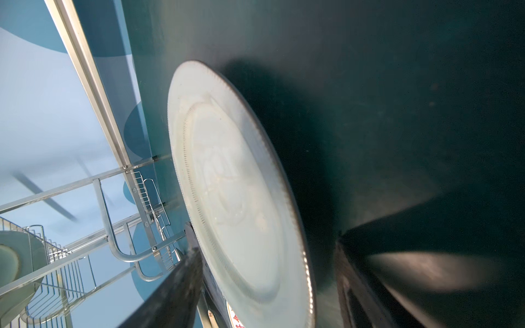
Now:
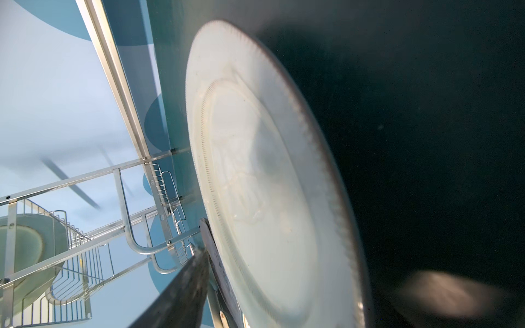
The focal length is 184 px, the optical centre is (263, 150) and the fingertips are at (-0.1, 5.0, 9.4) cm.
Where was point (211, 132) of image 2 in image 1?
[192, 144]
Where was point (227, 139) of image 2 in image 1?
[207, 148]
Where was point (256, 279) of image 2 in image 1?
[240, 273]
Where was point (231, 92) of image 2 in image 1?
[209, 112]
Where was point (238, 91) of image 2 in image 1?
[215, 111]
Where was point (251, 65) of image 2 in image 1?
[223, 96]
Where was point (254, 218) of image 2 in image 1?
[235, 219]
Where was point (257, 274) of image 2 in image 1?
[241, 269]
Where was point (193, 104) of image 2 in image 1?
[175, 120]
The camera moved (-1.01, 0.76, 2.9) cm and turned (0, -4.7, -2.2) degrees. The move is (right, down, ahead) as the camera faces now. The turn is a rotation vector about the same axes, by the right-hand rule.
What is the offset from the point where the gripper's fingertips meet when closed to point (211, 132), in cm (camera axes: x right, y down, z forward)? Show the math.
In image 1: (192, 144)
Lens distortion: small
Without the rotation = (192, 144) rotated by (0, 4.7, 2.2) degrees = (209, 142)
Parallax in y = 142 − 132 = 10 px
Pixels from centre = 142 − 150 = -8 px
Depth = (focal length × move down − pixels from centre × move ahead) / parallax = (184 × 0.76 − (-8) × 2.9) / 10 = (139.84 − (-23.2)) / 10 = 163.04 / 10 = 16.3 cm
Right of the camera = (x − centre x) × depth / focal length = (211 − 263) × 16.3 / 184 = -4.6 cm
Down from the camera = (y − centre y) × depth / focal length = (132 − 150) × 16.3 / 184 = -1.6 cm
Offset = (right, down, depth) − fingertips = (-4.6, -1.6, 16.3) − (-0.1, 5.0, 9.4) = (-4.5, -6.6, 6.9) cm
Would closing now pinch that exact spot? no
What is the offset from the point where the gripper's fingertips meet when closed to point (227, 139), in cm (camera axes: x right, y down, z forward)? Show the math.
In image 1: (207, 148)
Lens distortion: small, but non-square pixels can throw off triangulation
Depth ≈ 14.7 cm
Right of the camera = (x − centre x) × depth / focal length = (227 − 263) × 14.7 / 184 = -2.9 cm
Down from the camera = (y − centre y) × depth / focal length = (139 − 150) × 14.7 / 184 = -0.9 cm
Offset = (right, down, depth) − fingertips = (-2.9, -0.9, 14.7) − (-0.1, 5.0, 9.4) = (-2.8, -5.9, 5.3) cm
Would closing now pinch that exact spot? no
